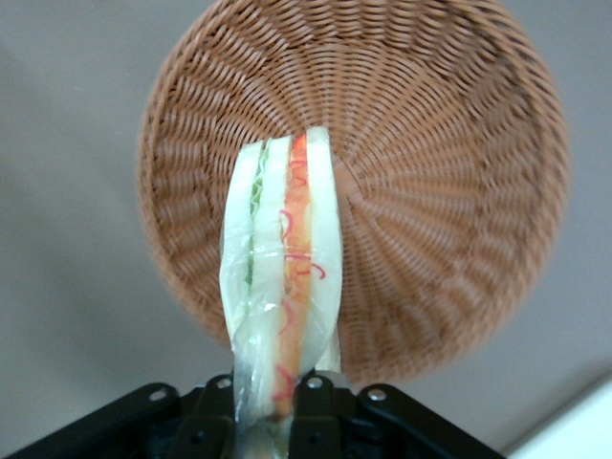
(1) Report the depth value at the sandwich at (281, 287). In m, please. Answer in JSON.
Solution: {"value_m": 0.133}
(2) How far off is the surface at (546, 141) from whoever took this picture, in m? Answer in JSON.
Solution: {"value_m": 0.226}
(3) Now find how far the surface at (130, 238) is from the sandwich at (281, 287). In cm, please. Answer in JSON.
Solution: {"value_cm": 25.7}
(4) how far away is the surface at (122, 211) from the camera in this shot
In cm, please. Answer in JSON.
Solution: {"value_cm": 33.6}
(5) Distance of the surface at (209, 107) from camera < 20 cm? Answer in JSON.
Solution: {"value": false}
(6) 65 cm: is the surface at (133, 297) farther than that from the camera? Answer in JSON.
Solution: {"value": false}
